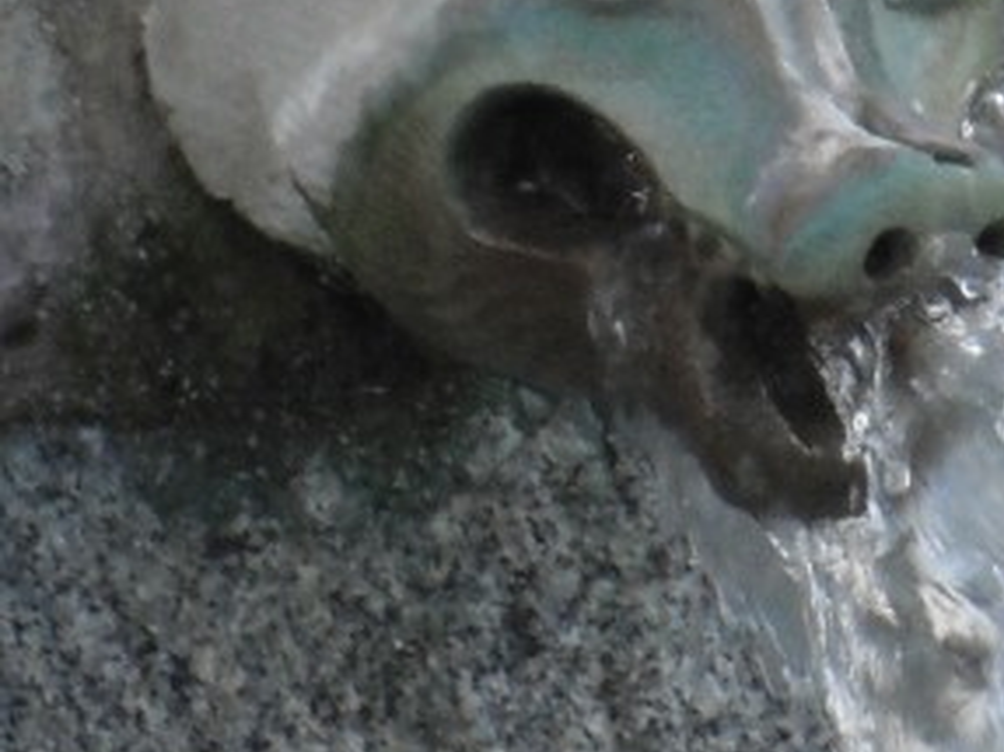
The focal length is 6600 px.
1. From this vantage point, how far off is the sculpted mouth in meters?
1.9 m.
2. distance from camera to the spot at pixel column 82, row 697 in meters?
2.0 m.
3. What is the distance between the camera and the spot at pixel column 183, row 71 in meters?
2.0 m.
